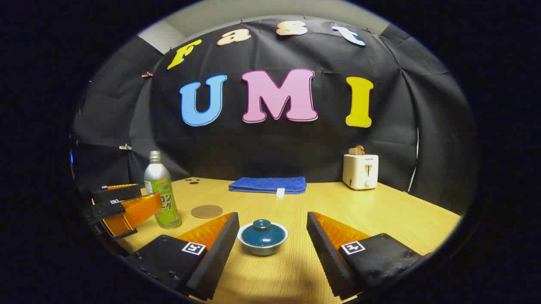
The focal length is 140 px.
Depth of the point at <274, 245> from the viewer?
0.15 m
Check whether the distance from the camera to the point at <258, 180> is below 0.37 m. Answer yes or no.
no
is the point at <241, 121> further away than 1.3 m from cam
Answer yes or no.
no
Which is nearest the camera out of the point at <190, 109> and the point at <278, 226>?
the point at <278, 226>
How much distance lies between the point at <290, 114> and the point at <278, 226>, point to point?
0.60 m
how far away is the point at <235, 73> from the camera in this shot
0.66 m
